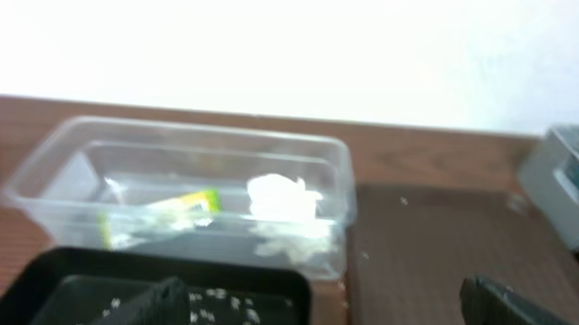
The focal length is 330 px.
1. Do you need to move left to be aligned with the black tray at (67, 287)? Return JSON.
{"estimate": true}
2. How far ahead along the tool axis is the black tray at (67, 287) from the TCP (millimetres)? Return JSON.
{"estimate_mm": 176}
